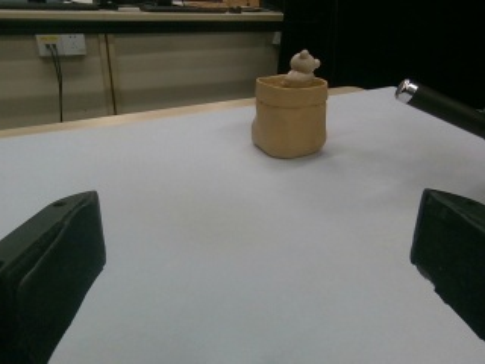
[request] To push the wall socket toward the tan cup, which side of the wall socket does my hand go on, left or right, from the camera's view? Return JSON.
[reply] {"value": "left"}
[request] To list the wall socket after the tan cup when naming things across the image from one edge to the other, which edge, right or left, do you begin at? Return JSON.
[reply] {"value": "right"}
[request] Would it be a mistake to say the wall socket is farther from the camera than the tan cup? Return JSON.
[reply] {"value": "no"}
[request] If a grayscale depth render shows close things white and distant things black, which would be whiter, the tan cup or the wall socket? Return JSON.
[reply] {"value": "the tan cup"}
